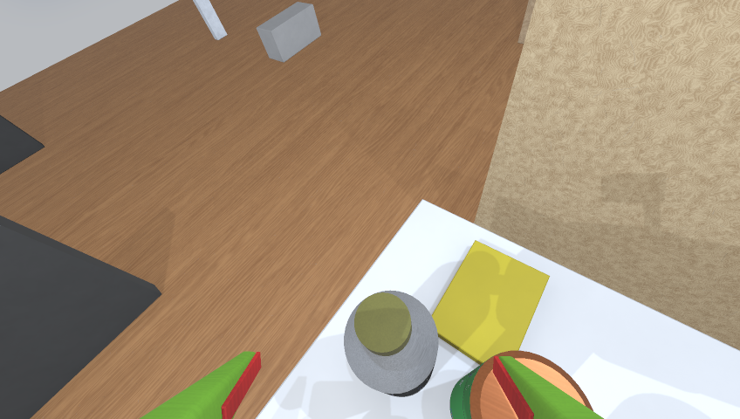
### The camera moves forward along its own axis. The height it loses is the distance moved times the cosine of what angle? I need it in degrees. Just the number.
35

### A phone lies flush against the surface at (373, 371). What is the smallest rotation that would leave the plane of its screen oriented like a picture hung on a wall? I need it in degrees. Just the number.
32

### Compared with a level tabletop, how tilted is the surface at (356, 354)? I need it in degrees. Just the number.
58

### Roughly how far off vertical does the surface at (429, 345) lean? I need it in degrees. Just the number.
32

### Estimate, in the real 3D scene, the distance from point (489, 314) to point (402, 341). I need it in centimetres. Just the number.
15

